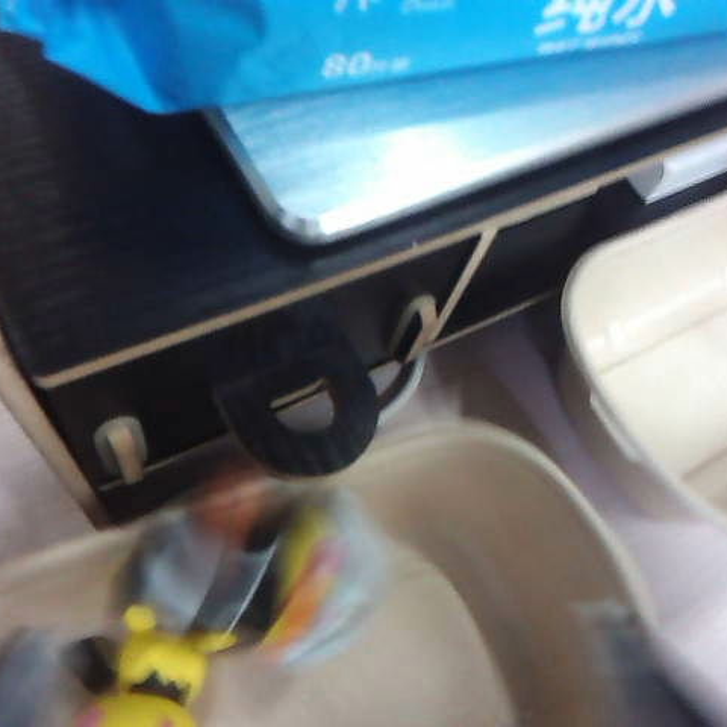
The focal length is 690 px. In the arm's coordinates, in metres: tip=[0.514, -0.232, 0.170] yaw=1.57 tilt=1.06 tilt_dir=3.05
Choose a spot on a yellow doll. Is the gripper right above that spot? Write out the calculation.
Yellow doll: at (159, 665)
Going straight down, the gripper lands at: (277, 713)
Error right in the image ≈ -0.032 m
Error up in the image ≈ 0.008 m
Image right, in the arm's axes = (cos(yaw), sin(yaw)) = (cos(1.57), sin(1.57)) = (0.001, 1.000)
Image up, in the arm's axes = (-sin(yaw), cos(yaw)) = (-1.000, 0.001)
Move = error right · image right + error up · image up = -0.032 · (0.001, 1.000) + 0.008 · (-1.000, 0.001) = (-0.008, -0.032) m
New position = tip + move = (0.514, -0.232) + (-0.008, -0.032) = (0.506, -0.264) m
Length of the move = √((-0.008)² + (-0.032)²) = 0.033 m
Lined up (within 0.02 m)? 0.033 ≥ 0.02, so no
